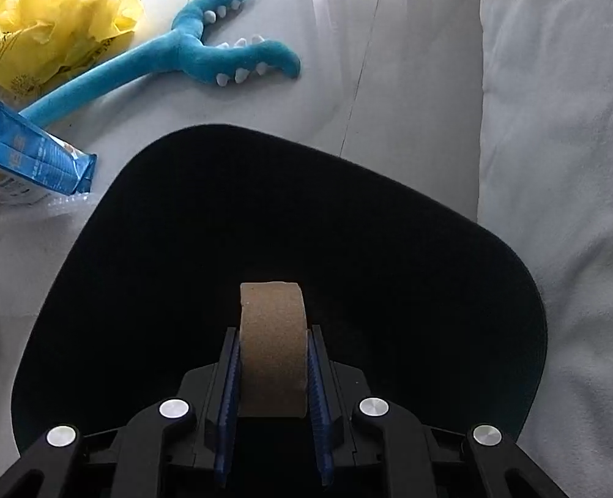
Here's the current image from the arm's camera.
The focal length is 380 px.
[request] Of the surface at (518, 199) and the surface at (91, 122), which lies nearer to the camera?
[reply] surface at (518, 199)
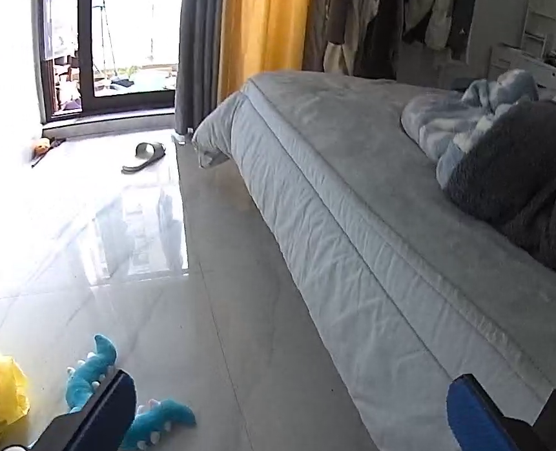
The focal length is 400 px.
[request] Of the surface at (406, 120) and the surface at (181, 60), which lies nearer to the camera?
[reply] surface at (406, 120)
